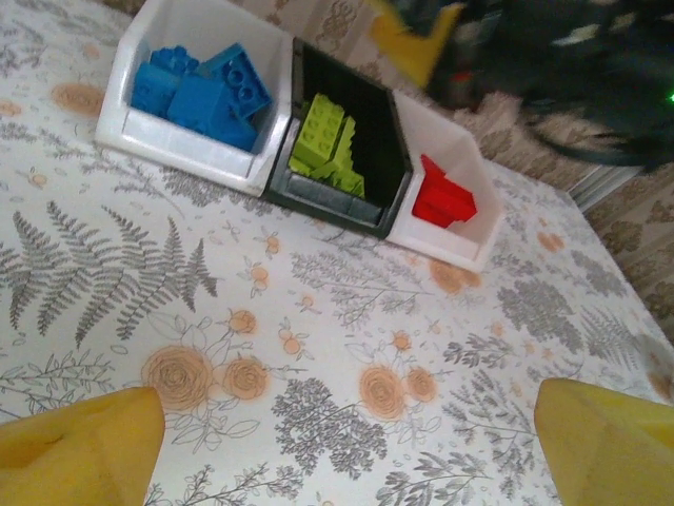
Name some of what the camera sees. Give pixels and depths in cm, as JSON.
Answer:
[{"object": "flowered table", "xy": [348, 443], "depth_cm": 27.0}, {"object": "black bin", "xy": [395, 158], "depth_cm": 39.6}]

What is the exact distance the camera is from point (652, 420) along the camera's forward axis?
7.0 cm

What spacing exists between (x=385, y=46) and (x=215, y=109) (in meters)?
0.133

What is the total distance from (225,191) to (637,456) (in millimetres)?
327

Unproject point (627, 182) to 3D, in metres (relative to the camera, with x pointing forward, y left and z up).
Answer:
(0.797, -0.562, 0.139)

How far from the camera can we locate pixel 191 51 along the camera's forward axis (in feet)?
1.276

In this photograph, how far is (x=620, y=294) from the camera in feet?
2.178

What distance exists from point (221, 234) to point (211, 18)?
209 millimetres

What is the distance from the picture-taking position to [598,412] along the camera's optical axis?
0.073 m

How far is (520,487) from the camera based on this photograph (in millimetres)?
322

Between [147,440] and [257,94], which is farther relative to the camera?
[257,94]

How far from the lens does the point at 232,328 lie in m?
0.275

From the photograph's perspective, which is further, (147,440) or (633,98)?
(633,98)

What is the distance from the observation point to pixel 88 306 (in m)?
0.236

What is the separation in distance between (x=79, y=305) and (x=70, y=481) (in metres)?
0.200

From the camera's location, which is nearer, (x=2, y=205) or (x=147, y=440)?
(x=147, y=440)

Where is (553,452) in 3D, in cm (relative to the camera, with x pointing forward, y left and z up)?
(8.7, -4.6, -4.3)

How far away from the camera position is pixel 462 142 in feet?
1.634
